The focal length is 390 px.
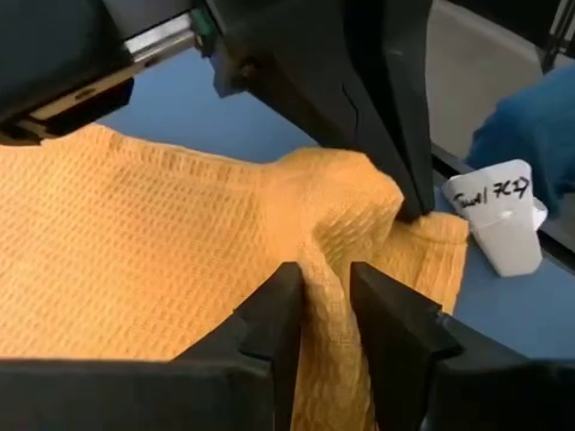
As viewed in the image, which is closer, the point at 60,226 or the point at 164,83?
the point at 60,226

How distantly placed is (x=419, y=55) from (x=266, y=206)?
0.067 m

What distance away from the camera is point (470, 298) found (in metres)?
0.109

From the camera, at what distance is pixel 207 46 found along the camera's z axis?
0.344 ft

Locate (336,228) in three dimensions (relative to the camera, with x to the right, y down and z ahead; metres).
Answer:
(0.013, 0.003, 0.105)

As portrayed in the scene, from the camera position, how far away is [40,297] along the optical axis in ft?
0.432

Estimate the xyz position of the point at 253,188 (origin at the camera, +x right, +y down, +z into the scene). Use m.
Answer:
(-0.012, -0.010, 0.140)

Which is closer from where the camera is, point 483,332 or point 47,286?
point 483,332

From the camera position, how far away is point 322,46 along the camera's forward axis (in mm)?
104

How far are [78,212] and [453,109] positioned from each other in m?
1.573

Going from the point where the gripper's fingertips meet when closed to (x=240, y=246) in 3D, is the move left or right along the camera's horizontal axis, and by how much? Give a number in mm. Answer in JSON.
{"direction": "left", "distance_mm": 27}

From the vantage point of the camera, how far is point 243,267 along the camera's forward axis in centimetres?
12.7

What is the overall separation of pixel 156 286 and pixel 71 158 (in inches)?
3.01

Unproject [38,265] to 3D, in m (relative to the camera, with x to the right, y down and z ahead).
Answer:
(-0.090, 0.018, 0.139)

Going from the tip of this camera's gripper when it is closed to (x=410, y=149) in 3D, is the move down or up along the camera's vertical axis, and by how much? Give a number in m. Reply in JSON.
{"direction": "up", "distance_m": 0.041}

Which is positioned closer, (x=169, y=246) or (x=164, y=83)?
(x=169, y=246)

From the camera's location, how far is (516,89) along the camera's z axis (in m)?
1.536

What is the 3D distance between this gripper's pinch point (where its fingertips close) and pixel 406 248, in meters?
0.032

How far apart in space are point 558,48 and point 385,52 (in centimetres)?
201.9

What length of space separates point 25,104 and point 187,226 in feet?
0.214

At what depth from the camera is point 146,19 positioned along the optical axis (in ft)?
0.288

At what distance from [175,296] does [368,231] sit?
0.066 m

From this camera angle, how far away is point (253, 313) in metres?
0.075

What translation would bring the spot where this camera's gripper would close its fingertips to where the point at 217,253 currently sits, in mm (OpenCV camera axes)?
(-35, -7, 23)

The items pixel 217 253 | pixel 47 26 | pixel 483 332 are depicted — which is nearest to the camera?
pixel 47 26

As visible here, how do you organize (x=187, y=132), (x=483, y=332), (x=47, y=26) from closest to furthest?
(x=47, y=26) < (x=483, y=332) < (x=187, y=132)

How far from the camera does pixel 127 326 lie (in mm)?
123
